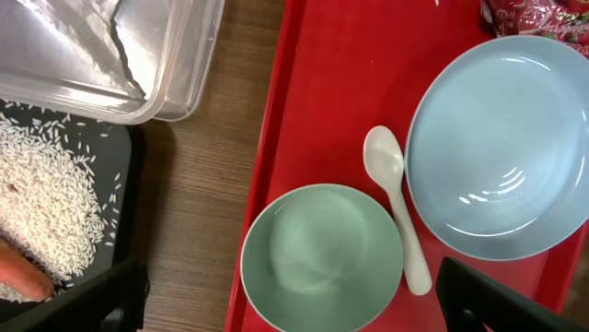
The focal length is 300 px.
- If the carrot at (x=23, y=277) gets towed away from the middle of the image, which side goes first, right or left?
= left
- Which way must the camera pan, right or left, for the black tray at (x=117, y=148) to leave the frame without ever passing the middle?
= right
